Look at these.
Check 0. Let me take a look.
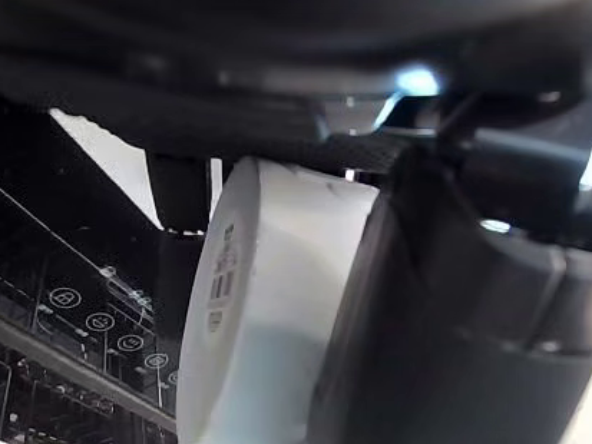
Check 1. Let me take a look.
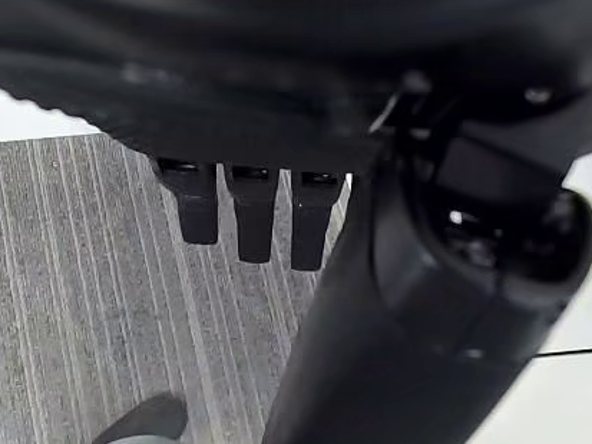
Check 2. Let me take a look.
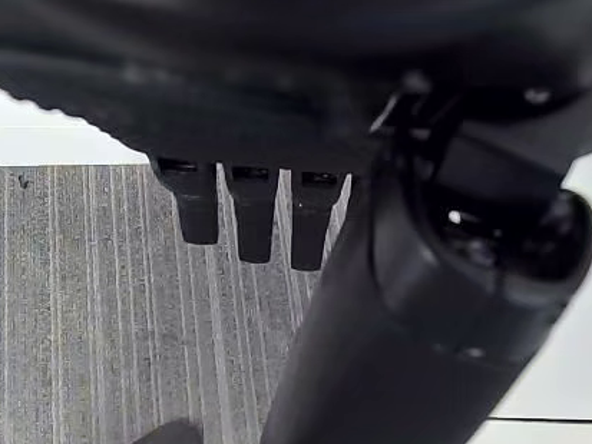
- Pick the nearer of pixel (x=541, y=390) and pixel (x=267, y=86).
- I'd say pixel (x=267, y=86).
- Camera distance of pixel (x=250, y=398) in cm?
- 57.6 cm, roughly.
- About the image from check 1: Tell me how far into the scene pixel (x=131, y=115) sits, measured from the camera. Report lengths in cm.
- About 6.9 cm.
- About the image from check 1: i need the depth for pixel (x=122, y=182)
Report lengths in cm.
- 62.9 cm or so.
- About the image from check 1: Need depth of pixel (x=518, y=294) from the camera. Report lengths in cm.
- 5.1 cm.
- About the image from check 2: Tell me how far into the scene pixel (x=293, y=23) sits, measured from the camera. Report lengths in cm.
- The depth is 5.3 cm.
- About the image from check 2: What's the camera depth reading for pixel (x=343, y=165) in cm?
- Roughly 7.6 cm from the viewpoint.
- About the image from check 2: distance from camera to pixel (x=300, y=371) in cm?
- About 7.2 cm.
